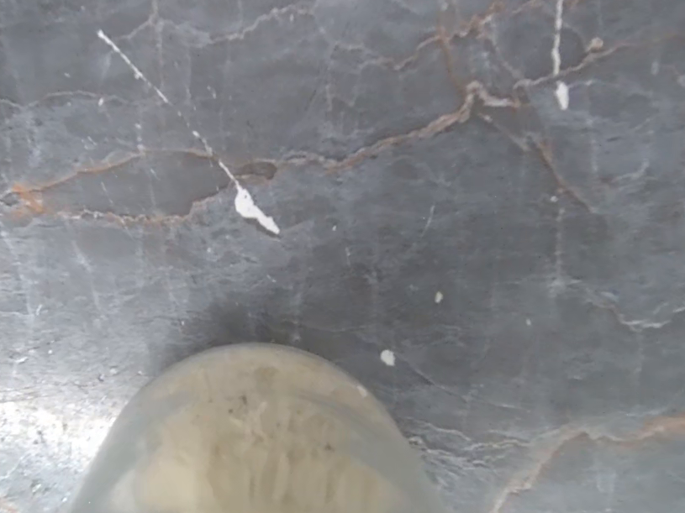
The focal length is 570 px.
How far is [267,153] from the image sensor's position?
159 millimetres

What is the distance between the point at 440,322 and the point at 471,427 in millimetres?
32

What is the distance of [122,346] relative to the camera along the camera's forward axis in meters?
0.16

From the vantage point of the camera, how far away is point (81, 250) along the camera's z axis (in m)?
0.15

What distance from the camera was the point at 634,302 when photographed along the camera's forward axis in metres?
0.17

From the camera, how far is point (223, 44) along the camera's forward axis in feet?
0.51

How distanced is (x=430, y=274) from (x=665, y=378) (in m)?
0.07

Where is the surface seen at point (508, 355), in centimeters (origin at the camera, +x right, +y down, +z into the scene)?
(4.6, 2.8, 17.0)

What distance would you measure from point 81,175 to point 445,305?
0.11 meters

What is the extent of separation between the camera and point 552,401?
0.567 feet

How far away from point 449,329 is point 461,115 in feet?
0.18

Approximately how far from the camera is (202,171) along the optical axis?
0.515 feet

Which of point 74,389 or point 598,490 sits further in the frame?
point 598,490

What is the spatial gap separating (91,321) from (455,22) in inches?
4.89

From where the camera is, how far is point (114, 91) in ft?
0.50

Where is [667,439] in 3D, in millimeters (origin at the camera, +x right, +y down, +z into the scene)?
(94, 52, 178)

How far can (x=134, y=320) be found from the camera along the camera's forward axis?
15.7 centimetres

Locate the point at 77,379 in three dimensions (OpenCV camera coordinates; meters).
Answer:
(-0.080, 0.034, 0.156)

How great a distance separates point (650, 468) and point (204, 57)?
0.557ft

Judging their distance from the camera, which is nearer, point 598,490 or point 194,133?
point 194,133
